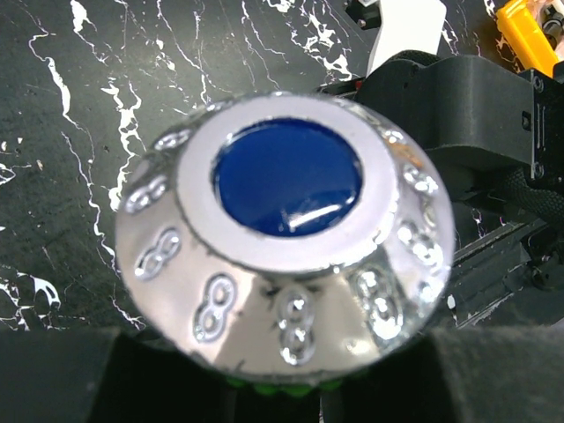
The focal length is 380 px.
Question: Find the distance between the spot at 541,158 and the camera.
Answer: 153 mm

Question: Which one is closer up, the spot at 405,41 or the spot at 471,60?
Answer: The spot at 471,60

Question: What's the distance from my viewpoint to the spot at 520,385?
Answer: 30 mm

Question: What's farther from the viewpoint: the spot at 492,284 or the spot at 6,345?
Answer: The spot at 492,284

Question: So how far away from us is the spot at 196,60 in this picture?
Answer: 355 mm

